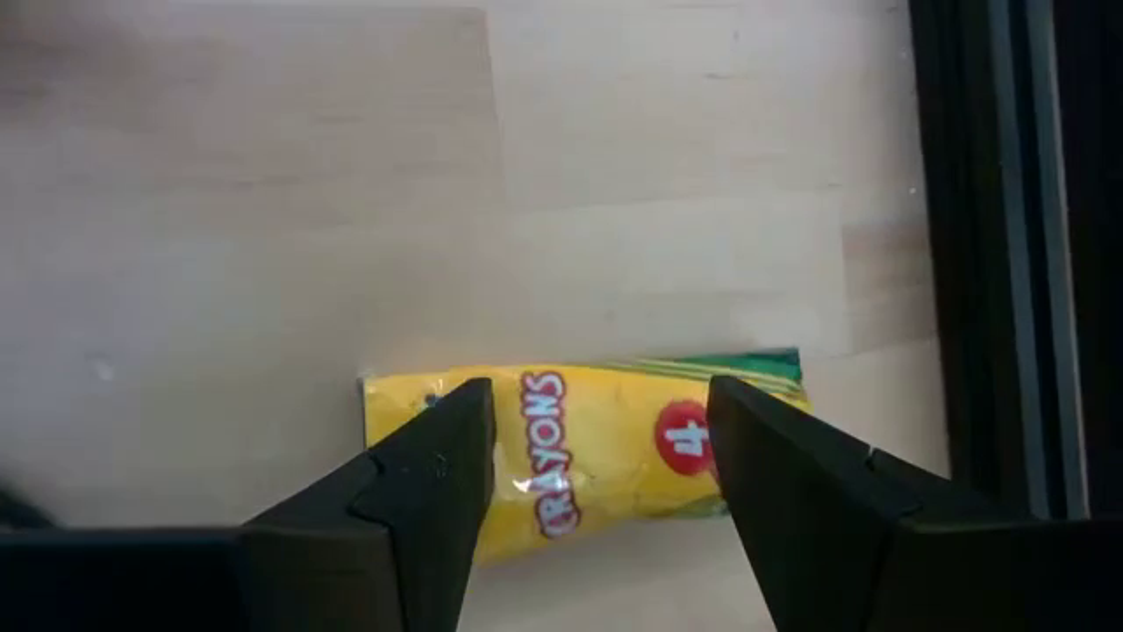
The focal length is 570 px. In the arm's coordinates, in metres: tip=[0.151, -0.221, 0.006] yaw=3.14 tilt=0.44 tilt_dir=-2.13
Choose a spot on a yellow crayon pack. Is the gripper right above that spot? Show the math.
Yellow crayon pack: pixel (588, 460)
Where the gripper would land: (602, 403)
Error right in the image ≈ -0.004 m
Error up in the image ≈ -0.010 m
Image right, in the arm's axes = (cos(yaw), sin(yaw)) = (cos(3.14), sin(3.14)) = (-1.000, 0.002)
Image up, in the arm's axes = (-sin(yaw), cos(yaw)) = (-0.002, -1.000)
Move = error right · image right + error up · image up = -0.004 · (-1.000, 0.002) + (-0.010) · (-0.002, -1.000) = (0.004, 0.010) m
Goal = tip + move = (0.151, -0.221) + (0.004, 0.010) = (0.155, -0.211) m
Length of the move = √(0.004² + 0.010²) = 0.011 m
Lined up (within 0.02 m)? 0.011 < 0.02, so yes
